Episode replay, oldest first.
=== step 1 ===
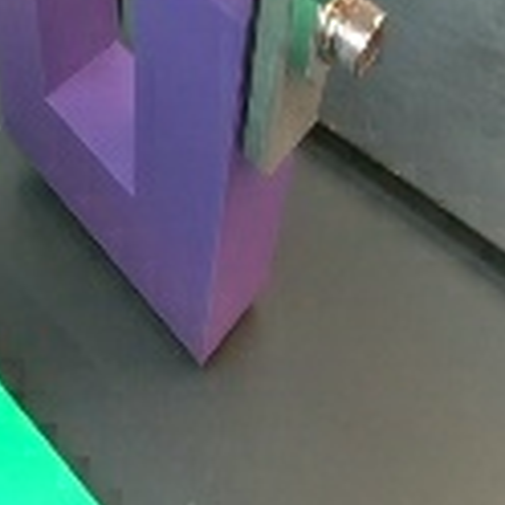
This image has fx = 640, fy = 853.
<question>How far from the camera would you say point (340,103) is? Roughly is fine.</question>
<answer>Depth: 24 centimeters.</answer>
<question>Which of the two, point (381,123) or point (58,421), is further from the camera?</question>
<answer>I think point (381,123).</answer>
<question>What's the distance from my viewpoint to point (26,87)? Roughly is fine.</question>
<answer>21 centimeters.</answer>
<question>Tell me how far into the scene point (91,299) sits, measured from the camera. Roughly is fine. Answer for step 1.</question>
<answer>Its depth is about 21 centimeters.</answer>
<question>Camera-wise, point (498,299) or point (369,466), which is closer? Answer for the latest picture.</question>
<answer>It looks like point (369,466) is nearer.</answer>
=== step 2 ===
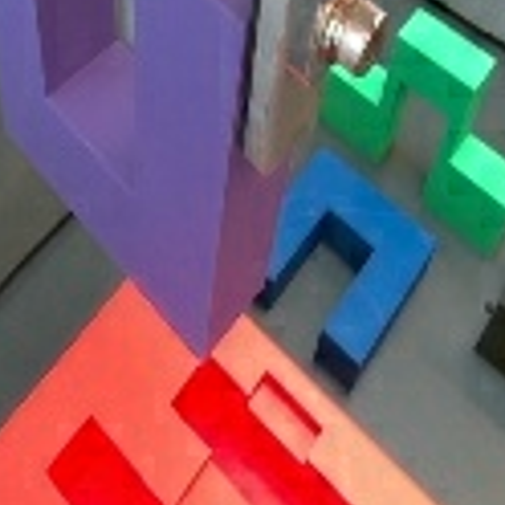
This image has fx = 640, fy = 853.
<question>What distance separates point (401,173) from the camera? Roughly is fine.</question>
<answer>Its depth is about 53 centimeters.</answer>
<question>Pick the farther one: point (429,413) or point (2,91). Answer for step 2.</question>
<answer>Point (429,413), by depth.</answer>
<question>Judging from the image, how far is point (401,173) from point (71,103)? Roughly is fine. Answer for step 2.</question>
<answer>38 centimeters or so.</answer>
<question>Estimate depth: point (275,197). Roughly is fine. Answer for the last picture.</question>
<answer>Depth: 18 centimeters.</answer>
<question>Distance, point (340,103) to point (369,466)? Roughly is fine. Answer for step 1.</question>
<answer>That's roughly 10 centimeters.</answer>
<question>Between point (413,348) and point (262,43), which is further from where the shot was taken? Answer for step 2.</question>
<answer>Point (413,348), by depth.</answer>
